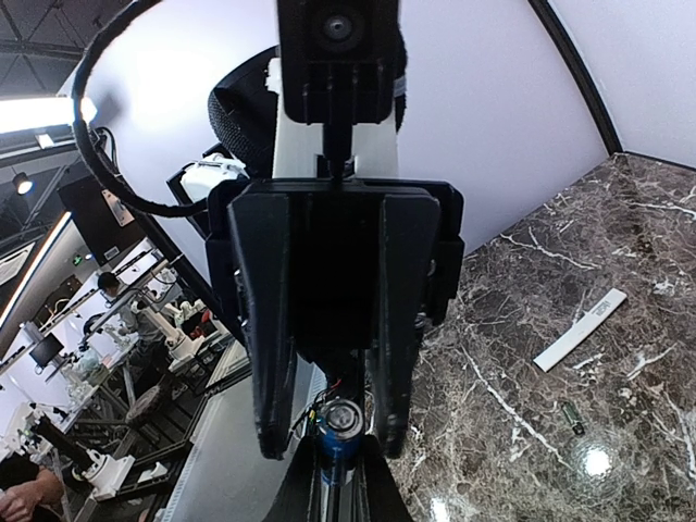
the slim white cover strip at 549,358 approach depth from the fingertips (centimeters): 25
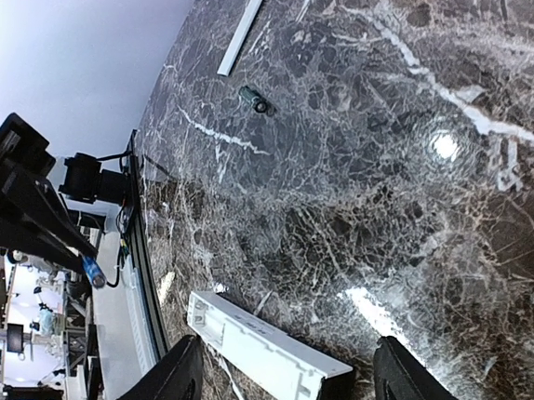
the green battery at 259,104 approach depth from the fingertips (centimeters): 19
